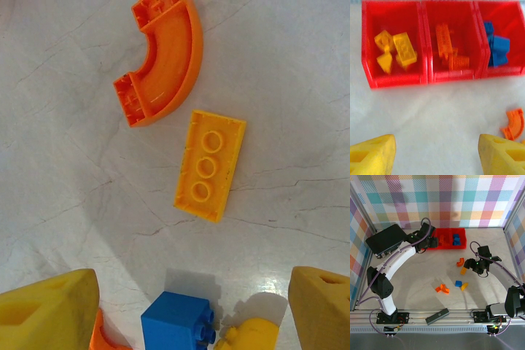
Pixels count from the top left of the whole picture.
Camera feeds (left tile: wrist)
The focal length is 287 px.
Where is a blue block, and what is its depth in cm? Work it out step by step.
Location: (177, 321)
Opposite edges: (141, 320), (213, 320)
Span in the image = 213 − 141 = 72 px
Physical span ≈ 5.0 cm
Distance = focal length × physical span / span in the image = 287 × 5.0 / 72 = 19.9 cm
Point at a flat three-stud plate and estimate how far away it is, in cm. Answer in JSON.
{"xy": [208, 164], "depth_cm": 17.6}
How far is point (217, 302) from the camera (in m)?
0.20
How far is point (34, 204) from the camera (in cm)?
27.3
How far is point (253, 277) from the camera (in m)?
0.19
